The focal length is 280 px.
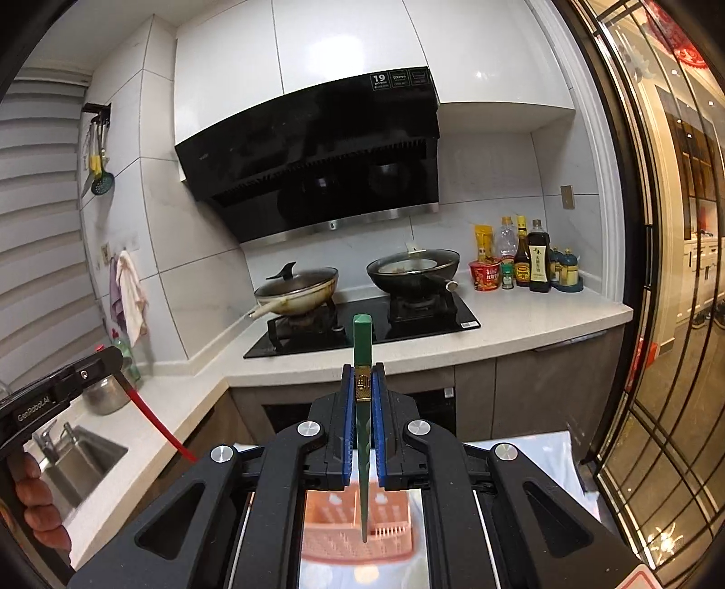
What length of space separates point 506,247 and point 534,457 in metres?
0.910

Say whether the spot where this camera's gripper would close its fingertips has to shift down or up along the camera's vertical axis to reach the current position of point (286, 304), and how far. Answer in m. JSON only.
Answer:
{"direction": "up", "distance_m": 0.038}

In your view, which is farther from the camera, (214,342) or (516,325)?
(214,342)

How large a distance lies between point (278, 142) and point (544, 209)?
3.809 ft

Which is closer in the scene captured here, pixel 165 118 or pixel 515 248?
pixel 165 118

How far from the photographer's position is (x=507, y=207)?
3.575 ft

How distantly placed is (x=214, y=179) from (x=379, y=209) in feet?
2.138

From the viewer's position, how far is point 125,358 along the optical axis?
0.735 m

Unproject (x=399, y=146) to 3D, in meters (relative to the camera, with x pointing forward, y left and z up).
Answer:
(0.824, -0.119, 0.526)

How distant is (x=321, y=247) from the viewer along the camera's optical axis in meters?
1.223

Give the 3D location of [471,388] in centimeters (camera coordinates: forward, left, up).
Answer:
(72.6, -30.0, -23.5)

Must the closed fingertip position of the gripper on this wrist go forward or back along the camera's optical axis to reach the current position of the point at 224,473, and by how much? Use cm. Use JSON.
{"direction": "back", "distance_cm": 7.6}

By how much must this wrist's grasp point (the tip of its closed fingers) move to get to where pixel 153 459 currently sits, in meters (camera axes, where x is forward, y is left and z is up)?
(0.292, 0.468, -0.307)

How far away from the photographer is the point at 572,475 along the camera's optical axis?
0.304 m

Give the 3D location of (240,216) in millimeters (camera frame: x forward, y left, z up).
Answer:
(1068, 522, 373)

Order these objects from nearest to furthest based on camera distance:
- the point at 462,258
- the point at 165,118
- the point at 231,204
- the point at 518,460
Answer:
1. the point at 518,460
2. the point at 165,118
3. the point at 231,204
4. the point at 462,258

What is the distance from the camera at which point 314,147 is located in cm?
77.5

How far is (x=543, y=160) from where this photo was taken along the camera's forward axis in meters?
0.941

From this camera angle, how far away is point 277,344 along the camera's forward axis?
3.052 ft

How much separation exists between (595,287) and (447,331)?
0.626 metres

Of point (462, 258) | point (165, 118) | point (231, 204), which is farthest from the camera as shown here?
point (462, 258)

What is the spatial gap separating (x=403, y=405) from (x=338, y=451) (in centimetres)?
2.9

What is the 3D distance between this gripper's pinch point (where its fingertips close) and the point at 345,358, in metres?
0.647

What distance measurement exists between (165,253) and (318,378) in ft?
2.099

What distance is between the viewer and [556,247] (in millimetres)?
1027

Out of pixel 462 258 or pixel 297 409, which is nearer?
pixel 297 409

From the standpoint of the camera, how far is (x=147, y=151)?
2.031 feet
